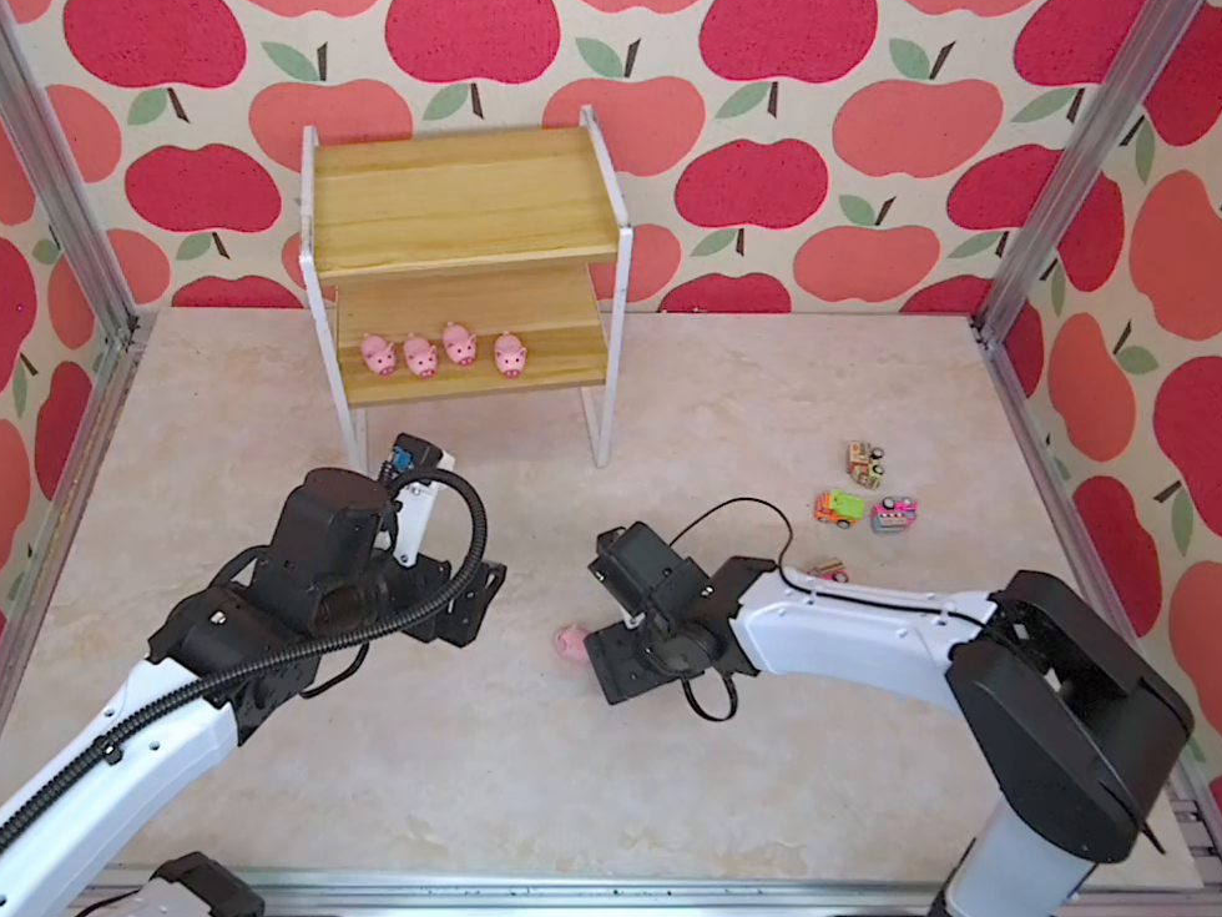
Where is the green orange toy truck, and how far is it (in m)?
(841, 510), 1.014 m
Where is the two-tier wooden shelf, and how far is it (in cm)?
(480, 262), 81.7 cm
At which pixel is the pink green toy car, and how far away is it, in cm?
(890, 518), 100.8 cm
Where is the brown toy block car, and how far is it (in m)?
(865, 463), 1.056 m
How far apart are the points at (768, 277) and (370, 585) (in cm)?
79.6
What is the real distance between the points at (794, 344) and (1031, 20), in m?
0.450
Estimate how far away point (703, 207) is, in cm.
115.2
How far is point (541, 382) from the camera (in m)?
0.956
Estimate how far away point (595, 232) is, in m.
0.850
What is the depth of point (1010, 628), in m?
0.520
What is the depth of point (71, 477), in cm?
113.7
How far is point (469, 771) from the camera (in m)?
0.861
